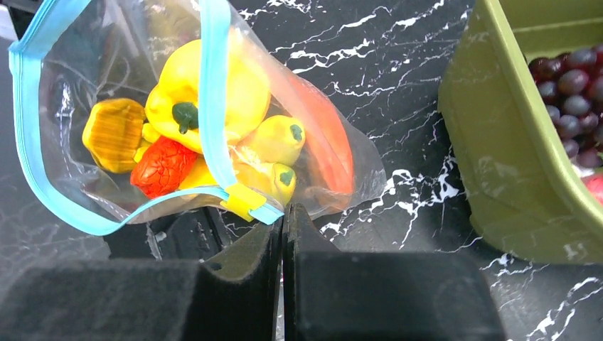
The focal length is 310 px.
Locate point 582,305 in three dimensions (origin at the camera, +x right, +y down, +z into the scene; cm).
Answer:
(27.5, 12.9, 29.9)

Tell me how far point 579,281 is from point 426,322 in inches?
15.58

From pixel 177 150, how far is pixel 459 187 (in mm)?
299

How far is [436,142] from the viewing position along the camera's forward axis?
367 millimetres

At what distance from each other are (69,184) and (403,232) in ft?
0.982

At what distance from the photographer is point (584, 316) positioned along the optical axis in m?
0.296

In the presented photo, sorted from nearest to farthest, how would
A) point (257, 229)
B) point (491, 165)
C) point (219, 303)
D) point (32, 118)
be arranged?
point (219, 303)
point (257, 229)
point (32, 118)
point (491, 165)

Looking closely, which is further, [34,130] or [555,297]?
[555,297]

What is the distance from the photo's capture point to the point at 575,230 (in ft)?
0.632

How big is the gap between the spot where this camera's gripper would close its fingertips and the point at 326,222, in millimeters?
200

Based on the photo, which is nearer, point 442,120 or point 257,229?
point 257,229

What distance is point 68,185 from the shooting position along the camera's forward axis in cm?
19.4

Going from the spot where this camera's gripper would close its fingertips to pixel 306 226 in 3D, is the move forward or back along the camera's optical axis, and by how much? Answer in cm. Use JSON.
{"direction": "back", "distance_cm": 4.1}

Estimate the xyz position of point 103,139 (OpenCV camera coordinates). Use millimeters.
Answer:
(-136, -23, 210)

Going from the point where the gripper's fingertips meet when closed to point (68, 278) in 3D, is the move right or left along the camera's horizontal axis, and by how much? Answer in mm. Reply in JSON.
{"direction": "left", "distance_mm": 16}

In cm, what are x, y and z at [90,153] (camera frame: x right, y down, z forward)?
(-14.7, -1.4, 21.3)

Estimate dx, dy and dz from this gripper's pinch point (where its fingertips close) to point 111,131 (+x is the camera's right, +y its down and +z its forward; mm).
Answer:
(-125, -46, 64)

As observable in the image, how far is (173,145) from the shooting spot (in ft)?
0.705

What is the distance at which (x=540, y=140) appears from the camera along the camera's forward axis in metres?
0.186

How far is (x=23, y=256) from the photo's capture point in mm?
353

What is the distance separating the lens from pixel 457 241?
327mm

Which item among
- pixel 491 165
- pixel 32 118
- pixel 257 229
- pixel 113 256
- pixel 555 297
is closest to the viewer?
pixel 257 229

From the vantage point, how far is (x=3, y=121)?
421 mm

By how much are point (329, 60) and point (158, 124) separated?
0.282 metres

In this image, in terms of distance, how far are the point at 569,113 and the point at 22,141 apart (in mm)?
415

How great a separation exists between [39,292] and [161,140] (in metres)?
0.203

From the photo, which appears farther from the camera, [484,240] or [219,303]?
[484,240]
